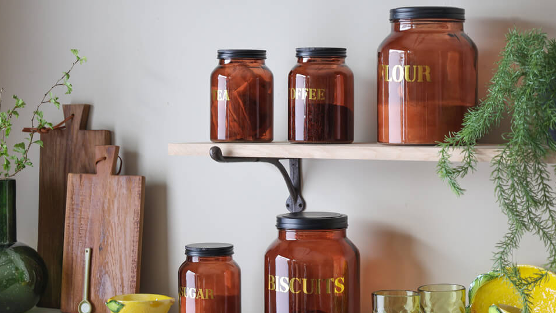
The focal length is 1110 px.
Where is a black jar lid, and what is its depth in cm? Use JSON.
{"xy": [427, 13], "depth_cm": 163.5}
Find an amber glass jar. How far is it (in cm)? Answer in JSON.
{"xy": [425, 76], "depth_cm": 162.9}
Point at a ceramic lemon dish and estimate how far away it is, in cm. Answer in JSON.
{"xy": [542, 299], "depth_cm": 173.4}
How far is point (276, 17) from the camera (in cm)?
190.0
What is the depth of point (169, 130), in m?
2.00
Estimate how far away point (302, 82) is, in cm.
173.7
